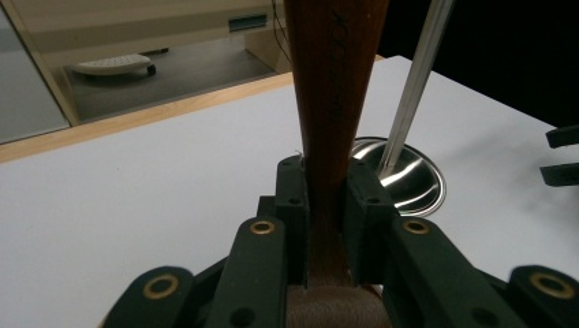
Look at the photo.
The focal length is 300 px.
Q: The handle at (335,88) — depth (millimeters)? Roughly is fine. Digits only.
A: 70
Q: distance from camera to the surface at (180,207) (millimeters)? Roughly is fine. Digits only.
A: 322
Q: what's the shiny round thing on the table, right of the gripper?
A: a shiny metal bowl or dish
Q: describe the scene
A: A dark gripper is closed around a brown, tapered wooden piece over a white table with a wooden edge. A shiny round metal dish with a pale rod rising from it sits just behind, to the right. Beyond the table there's a grey floor and beige furniture on the left, and a black area on the right.
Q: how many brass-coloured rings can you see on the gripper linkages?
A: four
